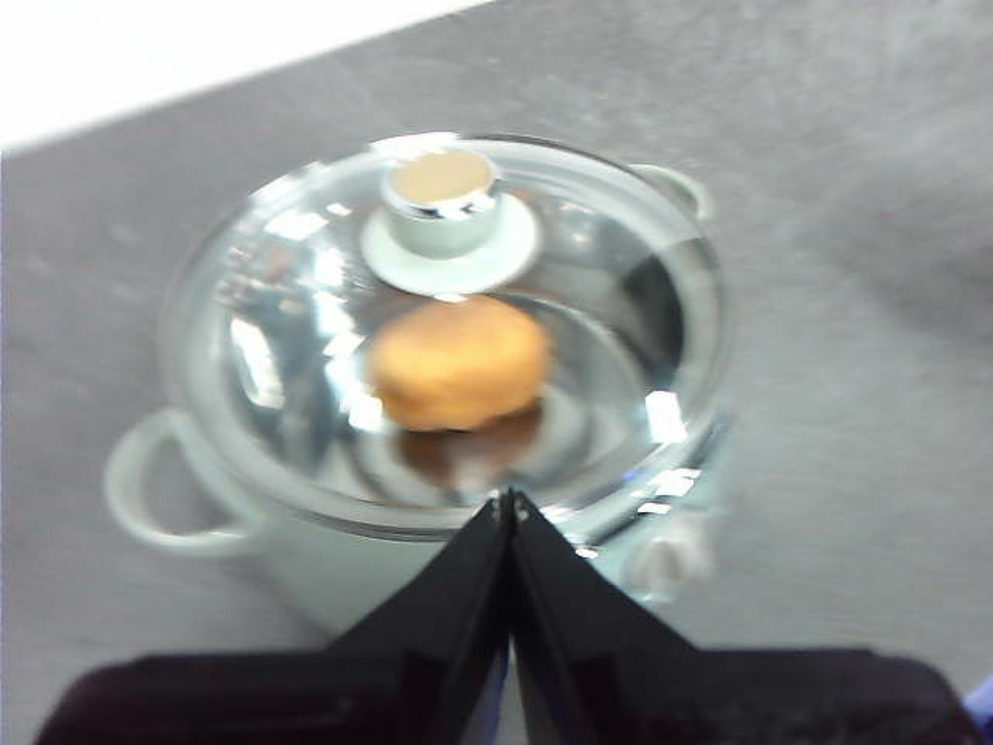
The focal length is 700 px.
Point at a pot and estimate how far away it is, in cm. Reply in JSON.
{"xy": [297, 536], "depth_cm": 25.5}
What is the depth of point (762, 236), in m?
0.53
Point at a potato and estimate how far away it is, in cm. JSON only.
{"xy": [461, 362], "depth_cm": 32.5}
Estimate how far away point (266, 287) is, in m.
0.34
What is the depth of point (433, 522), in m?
0.23
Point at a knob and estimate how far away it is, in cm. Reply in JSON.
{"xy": [446, 204], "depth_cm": 25.5}
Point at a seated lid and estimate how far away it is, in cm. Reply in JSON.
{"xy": [452, 326], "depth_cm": 33.3}
